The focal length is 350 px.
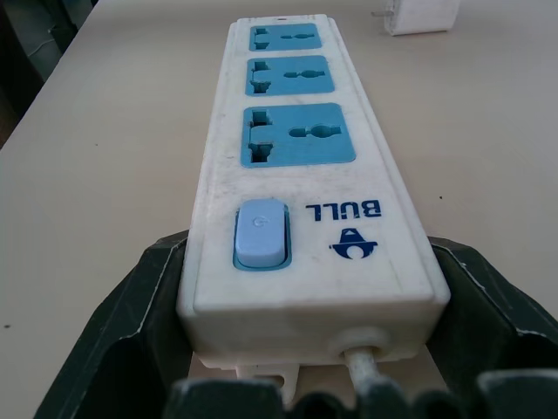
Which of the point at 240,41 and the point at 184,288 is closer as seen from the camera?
the point at 184,288

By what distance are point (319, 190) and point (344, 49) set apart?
0.302 ft

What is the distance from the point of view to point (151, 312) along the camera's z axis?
61 millimetres

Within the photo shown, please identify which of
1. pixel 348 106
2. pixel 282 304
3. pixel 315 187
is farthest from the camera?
pixel 348 106

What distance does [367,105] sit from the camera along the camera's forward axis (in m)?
0.116

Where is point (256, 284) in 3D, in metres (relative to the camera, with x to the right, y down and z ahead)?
(-0.003, 0.015, 0.068)

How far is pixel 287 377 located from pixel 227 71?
113 millimetres

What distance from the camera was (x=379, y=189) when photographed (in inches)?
3.35

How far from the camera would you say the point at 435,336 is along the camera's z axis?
0.075 meters

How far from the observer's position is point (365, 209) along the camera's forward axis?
0.265 feet

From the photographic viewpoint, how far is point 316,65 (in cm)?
13.7

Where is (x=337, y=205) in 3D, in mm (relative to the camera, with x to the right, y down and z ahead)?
(15, -1, 82)

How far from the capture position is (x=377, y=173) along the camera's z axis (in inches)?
3.53

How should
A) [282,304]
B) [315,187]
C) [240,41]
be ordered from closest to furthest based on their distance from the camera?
1. [282,304]
2. [315,187]
3. [240,41]

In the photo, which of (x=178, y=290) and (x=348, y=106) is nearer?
(x=178, y=290)

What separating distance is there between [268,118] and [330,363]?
0.247 feet

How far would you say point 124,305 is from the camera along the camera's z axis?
0.063 meters

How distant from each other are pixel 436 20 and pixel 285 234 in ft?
0.760

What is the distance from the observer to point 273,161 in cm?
9.5

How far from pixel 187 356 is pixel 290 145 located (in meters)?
0.062

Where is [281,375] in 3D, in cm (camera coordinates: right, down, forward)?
(0.2, 4.1, 8.4)

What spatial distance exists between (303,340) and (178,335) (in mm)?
26

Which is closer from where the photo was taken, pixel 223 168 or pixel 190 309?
pixel 190 309
